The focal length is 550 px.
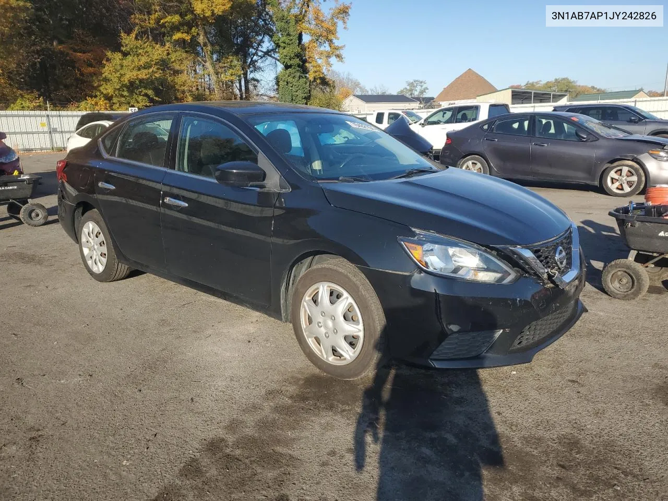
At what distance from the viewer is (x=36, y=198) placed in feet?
36.0

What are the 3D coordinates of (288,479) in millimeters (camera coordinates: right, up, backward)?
(-207, -1049, -2520)

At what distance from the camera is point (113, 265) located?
201 inches

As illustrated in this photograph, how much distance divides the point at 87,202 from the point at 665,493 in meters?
4.88

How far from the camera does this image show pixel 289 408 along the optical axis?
3125 millimetres

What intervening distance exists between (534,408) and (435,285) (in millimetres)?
919

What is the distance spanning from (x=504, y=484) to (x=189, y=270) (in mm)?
2734

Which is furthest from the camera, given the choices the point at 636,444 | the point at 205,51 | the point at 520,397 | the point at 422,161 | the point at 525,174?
the point at 205,51

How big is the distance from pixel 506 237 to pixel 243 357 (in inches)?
75.6

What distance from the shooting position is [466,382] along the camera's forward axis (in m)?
3.42

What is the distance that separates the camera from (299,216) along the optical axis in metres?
3.47

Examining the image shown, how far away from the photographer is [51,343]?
405 cm

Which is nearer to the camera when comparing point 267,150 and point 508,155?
point 267,150

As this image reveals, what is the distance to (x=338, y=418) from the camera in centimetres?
301

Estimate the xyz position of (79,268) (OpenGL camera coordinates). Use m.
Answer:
(-2.78, -0.20, -6.00)

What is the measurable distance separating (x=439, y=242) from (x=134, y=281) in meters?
3.54

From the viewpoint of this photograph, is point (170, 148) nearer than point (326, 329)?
No

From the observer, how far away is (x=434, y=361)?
304 centimetres

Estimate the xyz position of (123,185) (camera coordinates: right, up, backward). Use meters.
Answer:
(-1.78, 0.55, -4.66)

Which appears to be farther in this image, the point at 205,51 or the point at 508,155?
the point at 205,51

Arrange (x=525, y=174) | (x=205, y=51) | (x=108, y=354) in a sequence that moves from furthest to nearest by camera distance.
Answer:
(x=205, y=51) > (x=525, y=174) > (x=108, y=354)

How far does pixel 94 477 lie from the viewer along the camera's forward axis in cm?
255

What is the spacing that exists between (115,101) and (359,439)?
3371 centimetres
